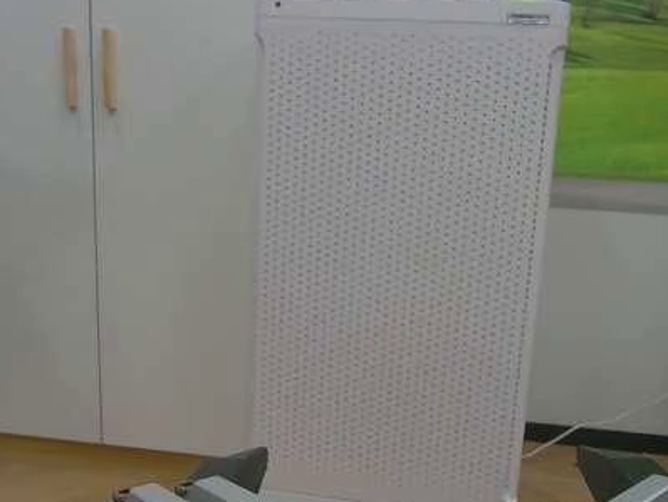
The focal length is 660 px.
Q: What's the depth to the surface at (645, 339)?
A: 178 cm
Q: I need the actual distance from the surface at (544, 175) to the surface at (32, 497), not the on-screen one.
A: 127 cm
Q: Estimate depth: the surface at (299, 46).
A: 122 cm
Q: Tell me the distance from the viewpoint to the surface at (573, 225).
A: 179 cm
Q: I'd like the distance from the camera to the surface at (544, 175).
A: 115 cm
Q: depth of the surface at (601, 267)
A: 178 cm
Q: Who's closer to the camera, the surface at (277, 98) or the surface at (32, 497)?
A: the surface at (277, 98)
Q: I'm wondering how far the surface at (277, 98) is from the surface at (573, 225).
A: 96 cm
